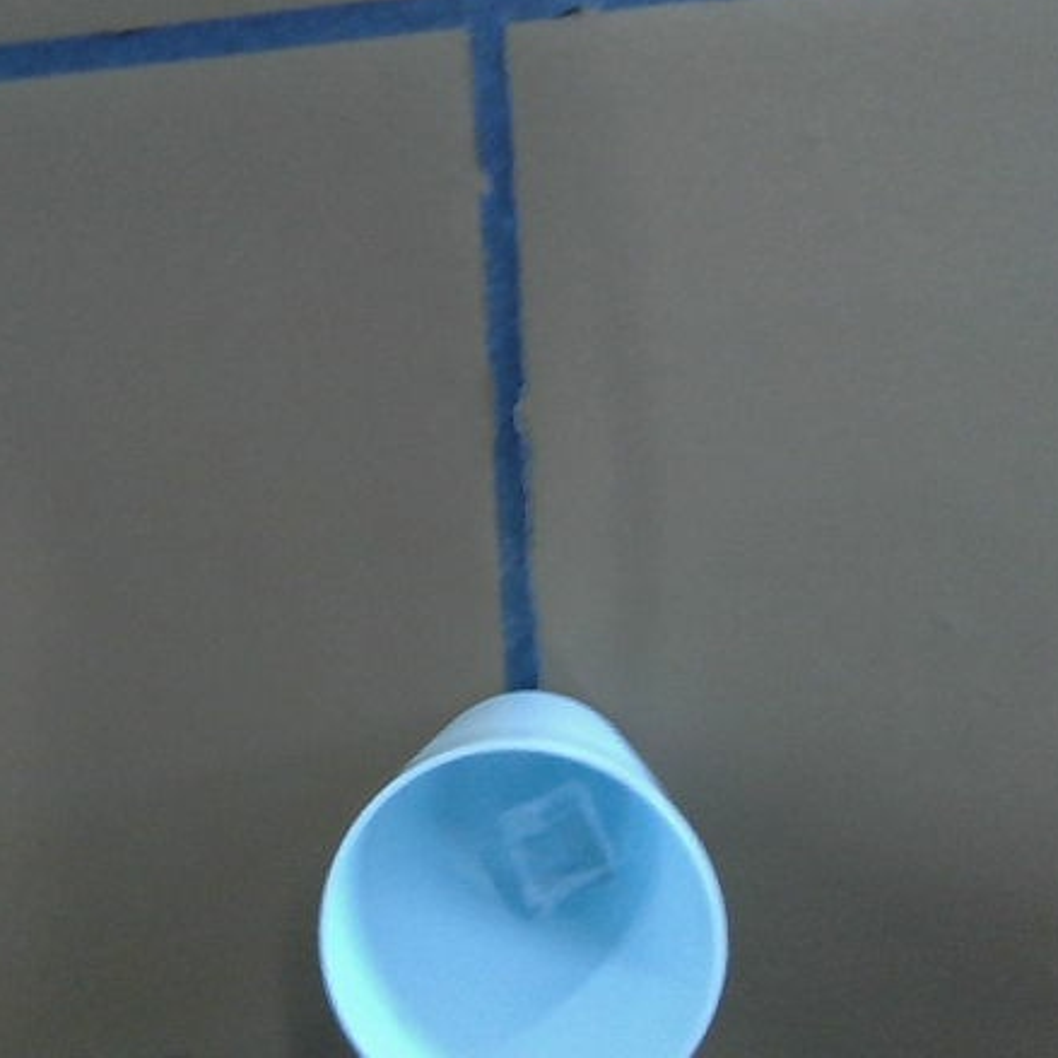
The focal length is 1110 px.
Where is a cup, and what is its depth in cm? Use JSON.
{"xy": [524, 907], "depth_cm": 28.4}
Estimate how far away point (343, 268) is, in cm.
29.1
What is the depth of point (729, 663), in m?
0.286
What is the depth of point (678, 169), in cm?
28.1
